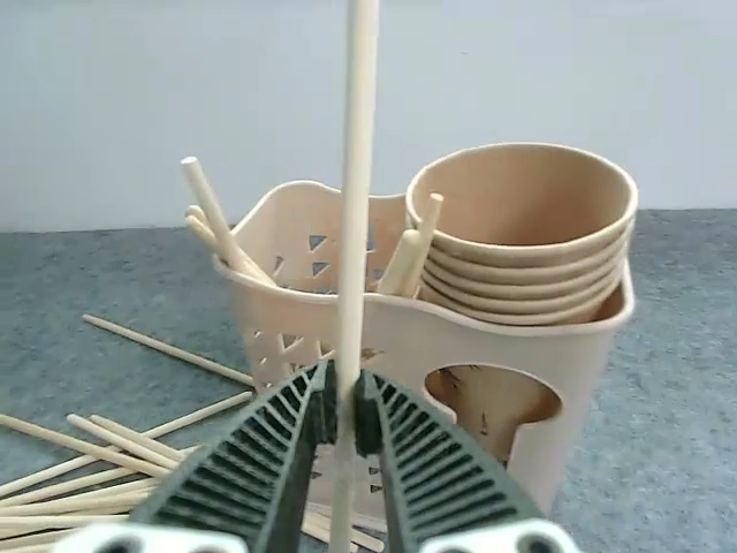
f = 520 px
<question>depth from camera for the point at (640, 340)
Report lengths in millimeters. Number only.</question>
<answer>371</answer>
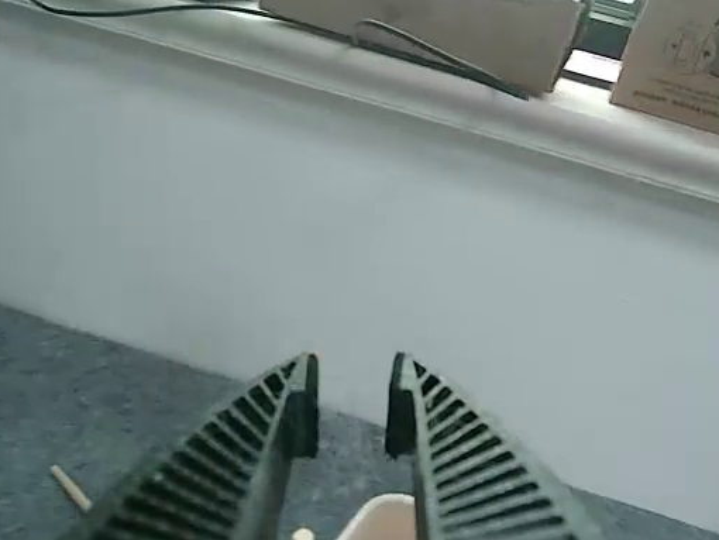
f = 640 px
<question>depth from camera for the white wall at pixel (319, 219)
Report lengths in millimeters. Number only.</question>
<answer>457</answer>
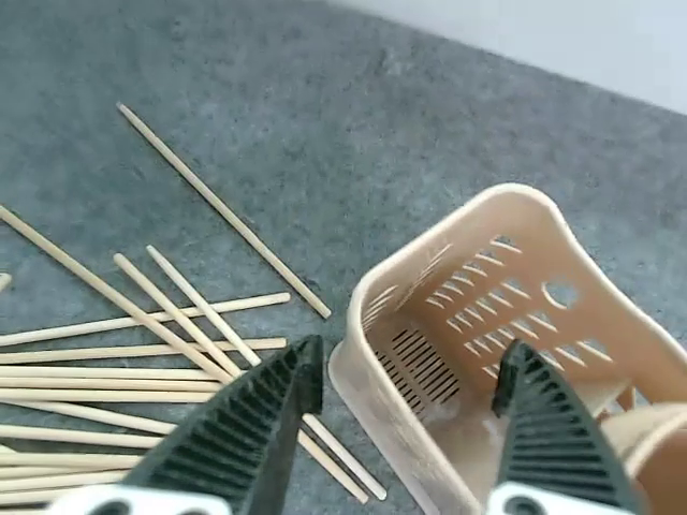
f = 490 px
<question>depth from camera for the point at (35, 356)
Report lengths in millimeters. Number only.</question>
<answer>262</answer>
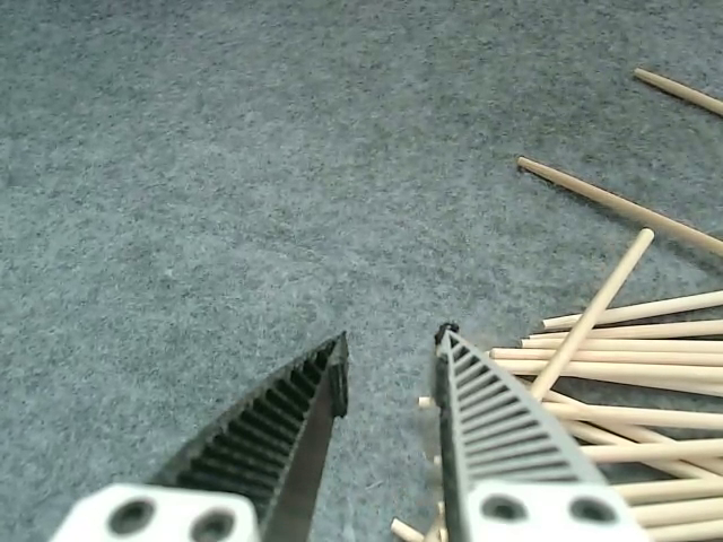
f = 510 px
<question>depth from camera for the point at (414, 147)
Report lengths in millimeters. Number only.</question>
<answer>261</answer>
